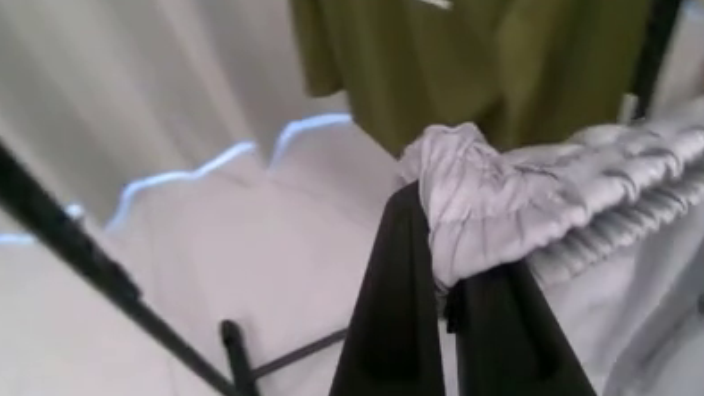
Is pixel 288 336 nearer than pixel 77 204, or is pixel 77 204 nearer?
pixel 288 336

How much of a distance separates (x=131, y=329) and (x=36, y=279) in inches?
11.65

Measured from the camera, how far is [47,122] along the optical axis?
1.218 meters

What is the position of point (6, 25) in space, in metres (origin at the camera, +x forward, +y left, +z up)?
(1.080, 0.616, 0.308)

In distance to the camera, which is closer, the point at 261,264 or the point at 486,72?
the point at 486,72

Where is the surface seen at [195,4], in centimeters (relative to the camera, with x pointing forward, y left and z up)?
(114.2, 29.7, 37.1)

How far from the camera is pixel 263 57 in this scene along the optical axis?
1298 mm

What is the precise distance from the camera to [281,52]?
130.7 cm

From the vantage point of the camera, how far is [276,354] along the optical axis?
1.130 m

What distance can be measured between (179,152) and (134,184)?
141mm

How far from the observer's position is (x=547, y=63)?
407 millimetres

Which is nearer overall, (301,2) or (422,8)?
(422,8)

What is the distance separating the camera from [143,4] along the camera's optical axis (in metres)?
1.129

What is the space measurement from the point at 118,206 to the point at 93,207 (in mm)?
66

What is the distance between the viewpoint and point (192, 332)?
1.190m

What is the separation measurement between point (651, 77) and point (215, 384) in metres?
0.757

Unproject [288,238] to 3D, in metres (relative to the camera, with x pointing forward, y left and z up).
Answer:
(1.292, 0.137, -0.089)

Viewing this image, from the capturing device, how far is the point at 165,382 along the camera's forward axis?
113.5cm

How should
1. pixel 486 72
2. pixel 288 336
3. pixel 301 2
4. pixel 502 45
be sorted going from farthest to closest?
1. pixel 288 336
2. pixel 301 2
3. pixel 486 72
4. pixel 502 45

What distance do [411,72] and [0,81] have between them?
34.40 inches

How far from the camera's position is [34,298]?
1.310 metres

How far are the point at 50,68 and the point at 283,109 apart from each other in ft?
1.612

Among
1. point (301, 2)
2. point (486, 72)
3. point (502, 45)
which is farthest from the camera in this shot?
point (301, 2)
